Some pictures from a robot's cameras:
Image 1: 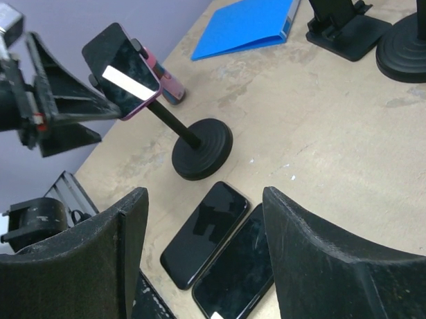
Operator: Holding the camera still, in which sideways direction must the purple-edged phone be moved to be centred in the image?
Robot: Right
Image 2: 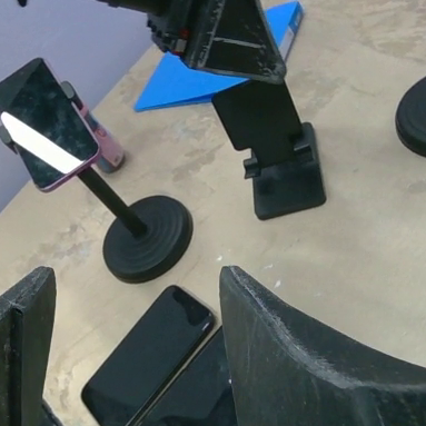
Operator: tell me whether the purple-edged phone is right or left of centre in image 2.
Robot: Left
